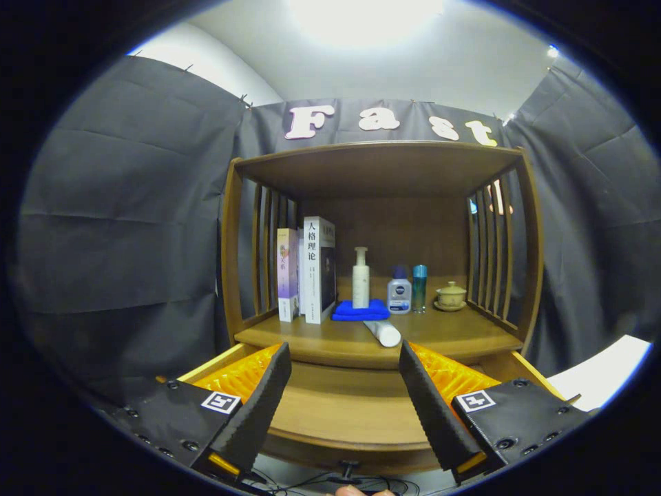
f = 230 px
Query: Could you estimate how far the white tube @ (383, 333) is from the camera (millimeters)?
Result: 340
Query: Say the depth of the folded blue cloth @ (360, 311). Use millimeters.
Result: 497
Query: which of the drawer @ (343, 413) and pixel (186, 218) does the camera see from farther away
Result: pixel (186, 218)
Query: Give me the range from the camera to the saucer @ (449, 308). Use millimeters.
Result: 494
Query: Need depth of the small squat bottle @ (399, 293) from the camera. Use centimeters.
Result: 52.2
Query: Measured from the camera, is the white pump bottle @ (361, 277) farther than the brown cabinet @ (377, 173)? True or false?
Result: true
